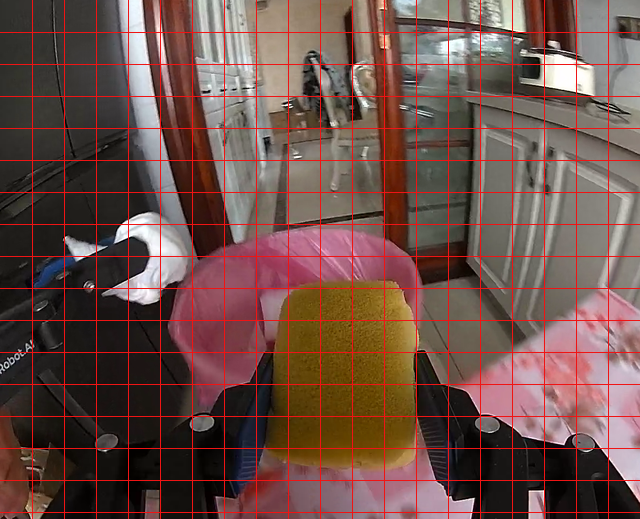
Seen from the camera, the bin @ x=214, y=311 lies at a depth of 35.7 centimeters.
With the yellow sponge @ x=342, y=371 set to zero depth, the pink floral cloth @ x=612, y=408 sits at 9.1 centimeters.
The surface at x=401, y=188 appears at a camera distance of 123.1 centimeters.
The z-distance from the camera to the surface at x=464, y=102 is 112.6 centimeters.
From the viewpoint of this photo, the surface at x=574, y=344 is 26.7 centimeters away.
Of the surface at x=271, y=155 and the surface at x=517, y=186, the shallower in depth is the surface at x=517, y=186.
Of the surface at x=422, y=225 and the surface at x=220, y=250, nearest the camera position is the surface at x=220, y=250.
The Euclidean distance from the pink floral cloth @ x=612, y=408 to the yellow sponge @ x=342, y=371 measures 28.8 centimeters.
